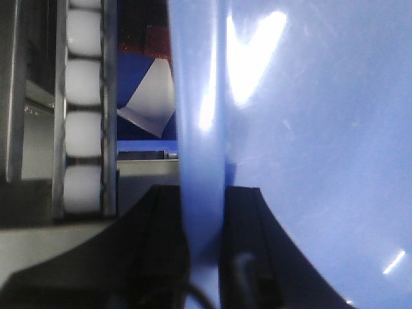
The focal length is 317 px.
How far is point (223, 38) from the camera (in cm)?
8.8
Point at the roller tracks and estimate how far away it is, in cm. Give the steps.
Pixel: (84, 128)
Endpoints: (56, 110), (115, 110)
Size in the image = 115 - 56 = 59 px
True size: about 3.7 cm
Depth = focal length * true size / size in the image = 317 * 3.7 / 59 = 19.9 cm
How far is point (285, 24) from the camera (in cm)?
13.6
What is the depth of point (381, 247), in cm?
18.3
